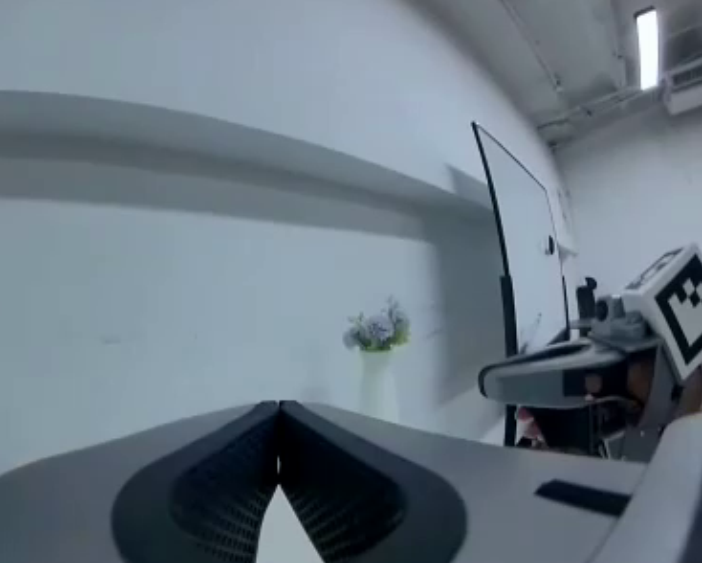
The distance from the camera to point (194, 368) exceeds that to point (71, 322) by 0.17 m.
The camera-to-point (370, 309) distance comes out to 0.95 m.
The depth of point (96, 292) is 0.43 m.
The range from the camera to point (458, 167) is 1.22 m.
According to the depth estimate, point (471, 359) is 1.39 m from the camera.
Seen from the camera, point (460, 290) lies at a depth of 1.37 m.
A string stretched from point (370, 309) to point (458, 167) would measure 0.76 m.
